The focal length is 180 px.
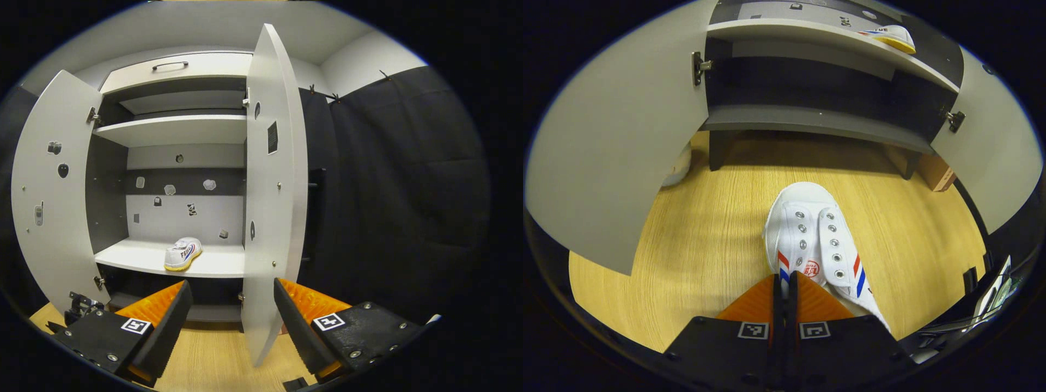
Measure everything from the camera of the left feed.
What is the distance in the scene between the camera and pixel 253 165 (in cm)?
32.3

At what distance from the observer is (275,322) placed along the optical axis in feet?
0.533

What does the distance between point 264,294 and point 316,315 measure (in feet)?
0.547

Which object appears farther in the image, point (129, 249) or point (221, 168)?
point (221, 168)

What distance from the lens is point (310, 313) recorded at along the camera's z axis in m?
0.090

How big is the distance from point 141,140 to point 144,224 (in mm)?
409

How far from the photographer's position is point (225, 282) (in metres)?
0.631

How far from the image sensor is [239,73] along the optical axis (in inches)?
15.35

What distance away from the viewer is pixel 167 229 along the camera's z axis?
651 mm

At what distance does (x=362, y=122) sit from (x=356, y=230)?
74.5cm

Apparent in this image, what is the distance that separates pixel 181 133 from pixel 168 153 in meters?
0.185

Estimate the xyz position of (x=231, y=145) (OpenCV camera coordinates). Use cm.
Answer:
(-12.0, -24.4, 70.0)

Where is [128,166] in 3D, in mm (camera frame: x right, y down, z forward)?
(-574, -158, 588)

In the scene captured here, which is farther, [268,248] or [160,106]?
[160,106]

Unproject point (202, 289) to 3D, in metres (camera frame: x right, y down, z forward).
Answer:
(-0.213, 0.415, 0.554)

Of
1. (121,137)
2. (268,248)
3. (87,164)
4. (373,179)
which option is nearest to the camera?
(268,248)

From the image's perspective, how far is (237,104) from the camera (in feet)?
2.057

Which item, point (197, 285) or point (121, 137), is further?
point (197, 285)

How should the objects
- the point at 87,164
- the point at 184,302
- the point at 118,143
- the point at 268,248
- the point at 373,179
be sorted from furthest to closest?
the point at 373,179 → the point at 118,143 → the point at 87,164 → the point at 268,248 → the point at 184,302

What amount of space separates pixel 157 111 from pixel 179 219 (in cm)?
56.3

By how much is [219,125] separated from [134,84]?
34.2 centimetres

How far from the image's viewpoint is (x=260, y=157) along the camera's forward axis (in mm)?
267

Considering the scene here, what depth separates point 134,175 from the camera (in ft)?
1.966
